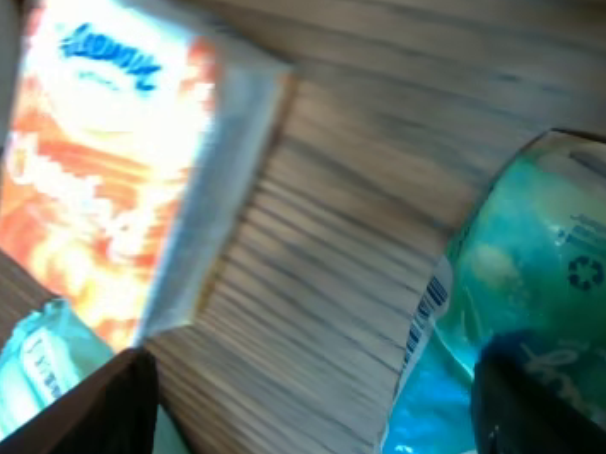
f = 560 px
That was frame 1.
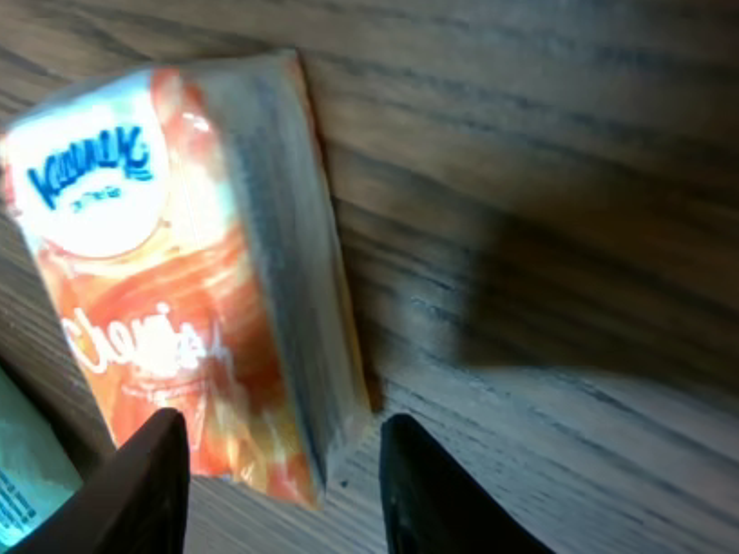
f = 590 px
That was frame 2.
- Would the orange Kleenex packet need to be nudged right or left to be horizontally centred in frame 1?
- Right.
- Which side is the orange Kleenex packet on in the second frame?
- Left.
